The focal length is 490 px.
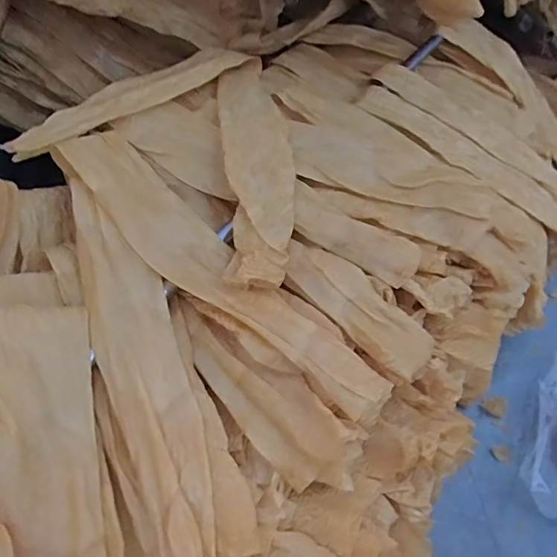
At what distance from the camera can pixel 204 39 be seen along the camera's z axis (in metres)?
0.690

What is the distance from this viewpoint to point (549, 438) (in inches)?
23.90

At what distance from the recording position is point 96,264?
43.0 cm

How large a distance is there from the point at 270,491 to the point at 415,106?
0.494 metres

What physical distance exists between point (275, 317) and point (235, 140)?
20.9 centimetres

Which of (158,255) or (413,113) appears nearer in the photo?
(158,255)

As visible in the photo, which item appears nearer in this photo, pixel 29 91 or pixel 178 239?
pixel 178 239

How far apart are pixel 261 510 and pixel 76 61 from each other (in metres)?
0.642

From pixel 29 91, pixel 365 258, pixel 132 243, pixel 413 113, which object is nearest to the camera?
pixel 132 243

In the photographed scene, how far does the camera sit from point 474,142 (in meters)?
0.635

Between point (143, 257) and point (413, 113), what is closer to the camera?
point (143, 257)

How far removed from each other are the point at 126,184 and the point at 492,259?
380mm

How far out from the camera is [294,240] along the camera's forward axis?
0.505 meters

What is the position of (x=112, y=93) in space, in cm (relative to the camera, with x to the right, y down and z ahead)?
(-17.5, -19.5, 52.0)

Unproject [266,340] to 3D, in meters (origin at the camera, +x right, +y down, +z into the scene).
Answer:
(-0.010, 0.053, 0.423)

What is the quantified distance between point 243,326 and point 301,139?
0.803ft

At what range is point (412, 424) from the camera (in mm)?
472

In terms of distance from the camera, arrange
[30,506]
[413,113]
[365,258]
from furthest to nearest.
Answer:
[413,113] > [365,258] > [30,506]

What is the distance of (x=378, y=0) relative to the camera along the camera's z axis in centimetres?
79.4

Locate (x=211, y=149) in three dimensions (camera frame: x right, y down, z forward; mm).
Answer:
(-72, -139, 531)

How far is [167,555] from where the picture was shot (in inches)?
14.48

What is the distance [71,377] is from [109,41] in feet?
1.758

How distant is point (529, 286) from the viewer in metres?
0.568
